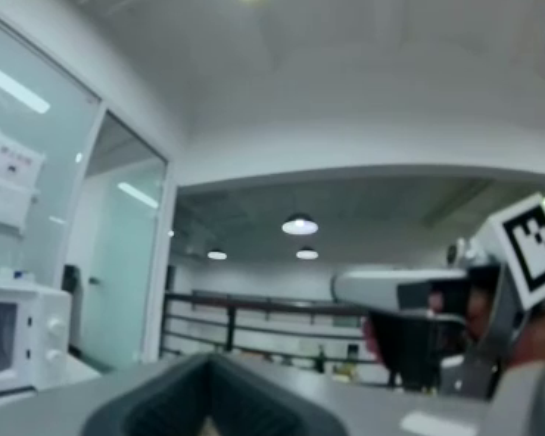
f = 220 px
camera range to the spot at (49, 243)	2.7 feet.
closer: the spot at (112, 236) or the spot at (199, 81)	The spot at (112, 236).
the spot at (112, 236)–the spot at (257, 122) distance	6.2 feet.
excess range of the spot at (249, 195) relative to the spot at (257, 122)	9.6 feet.
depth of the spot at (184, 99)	7.9 feet.
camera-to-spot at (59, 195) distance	3.0 feet.
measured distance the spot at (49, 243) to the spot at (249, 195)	14.6 feet.
